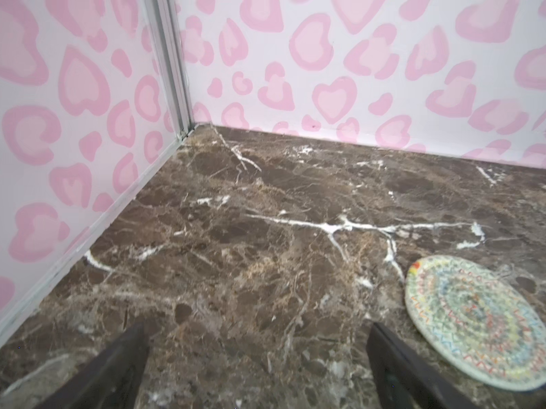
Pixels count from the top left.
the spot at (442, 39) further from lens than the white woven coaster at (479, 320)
Yes
